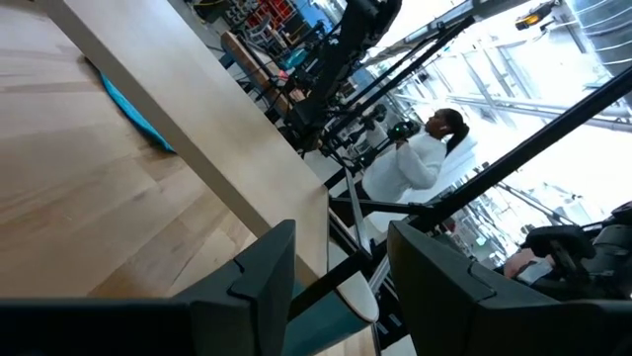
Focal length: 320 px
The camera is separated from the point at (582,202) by 3649 millimeters.
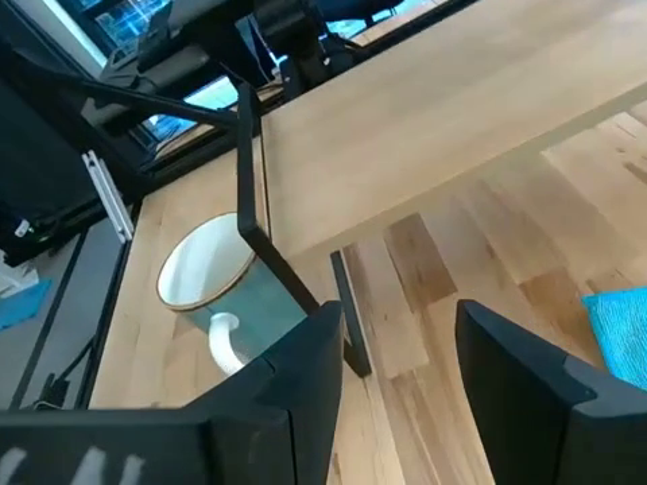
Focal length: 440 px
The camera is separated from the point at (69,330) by 2254 millimeters.
